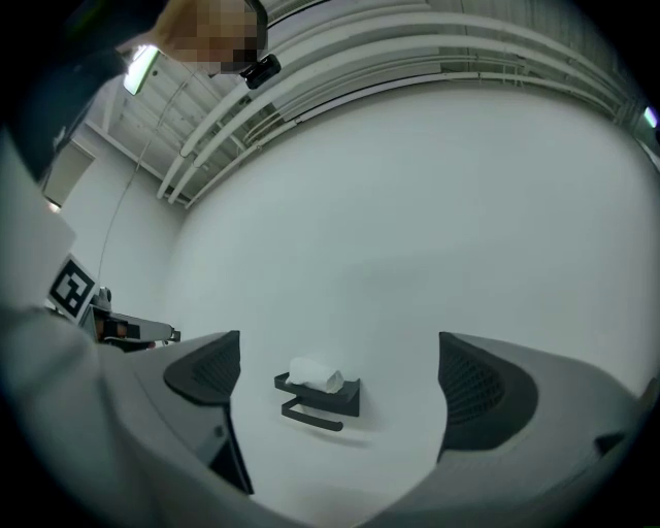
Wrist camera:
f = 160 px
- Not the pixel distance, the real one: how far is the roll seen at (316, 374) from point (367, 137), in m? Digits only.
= 0.845
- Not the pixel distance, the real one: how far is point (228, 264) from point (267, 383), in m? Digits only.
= 0.536
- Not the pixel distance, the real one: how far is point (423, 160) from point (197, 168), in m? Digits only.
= 1.814
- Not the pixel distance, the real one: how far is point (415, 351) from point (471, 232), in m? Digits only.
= 0.300
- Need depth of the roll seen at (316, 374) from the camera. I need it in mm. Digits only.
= 252
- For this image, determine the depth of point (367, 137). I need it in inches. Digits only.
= 22.6
